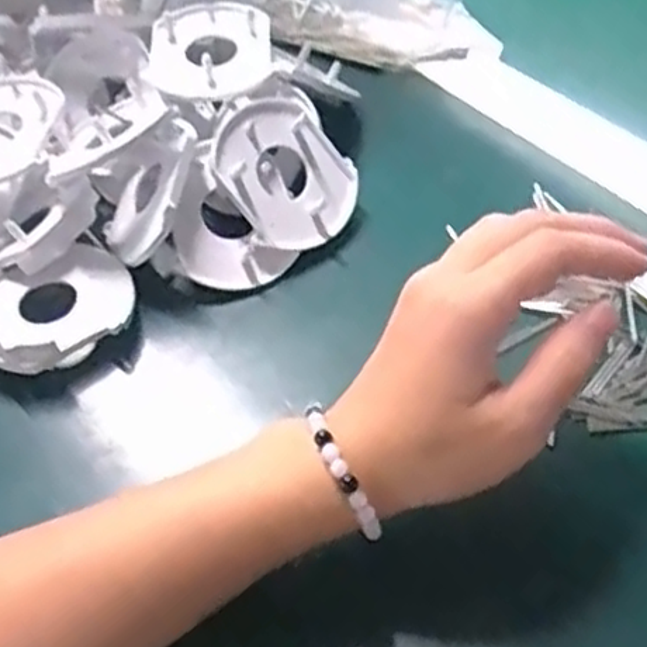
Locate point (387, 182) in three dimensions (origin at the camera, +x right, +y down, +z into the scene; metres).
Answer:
(0.032, -0.071, 0.458)

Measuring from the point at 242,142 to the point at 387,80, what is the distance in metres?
0.142

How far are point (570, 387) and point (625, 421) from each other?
0.088 m

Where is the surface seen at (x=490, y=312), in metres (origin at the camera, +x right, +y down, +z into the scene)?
(0.051, -0.003, 0.278)

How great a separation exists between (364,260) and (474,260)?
0.470ft

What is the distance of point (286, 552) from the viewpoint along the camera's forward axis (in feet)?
0.936

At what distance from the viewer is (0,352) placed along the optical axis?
37.4 cm

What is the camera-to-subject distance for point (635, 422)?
0.360 m

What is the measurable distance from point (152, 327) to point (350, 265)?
0.096 meters

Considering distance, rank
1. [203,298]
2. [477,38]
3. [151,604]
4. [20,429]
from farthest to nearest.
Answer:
[477,38] → [203,298] → [20,429] → [151,604]

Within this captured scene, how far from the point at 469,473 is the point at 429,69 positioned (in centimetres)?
31.4

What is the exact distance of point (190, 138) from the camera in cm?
40.5

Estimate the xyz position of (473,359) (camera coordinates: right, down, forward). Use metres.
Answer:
(0.045, 0.011, 0.277)

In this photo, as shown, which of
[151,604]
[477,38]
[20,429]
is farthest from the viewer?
[477,38]

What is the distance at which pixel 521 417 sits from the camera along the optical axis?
0.278 metres

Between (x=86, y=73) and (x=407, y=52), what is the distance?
0.185 m

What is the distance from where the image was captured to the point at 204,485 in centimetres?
29.2

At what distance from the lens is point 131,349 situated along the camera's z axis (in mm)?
397

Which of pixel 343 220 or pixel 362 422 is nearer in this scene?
pixel 362 422

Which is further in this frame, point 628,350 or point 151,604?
point 628,350

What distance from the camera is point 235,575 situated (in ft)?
0.927

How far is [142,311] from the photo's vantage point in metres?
0.402

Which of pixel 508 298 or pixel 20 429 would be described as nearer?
pixel 508 298
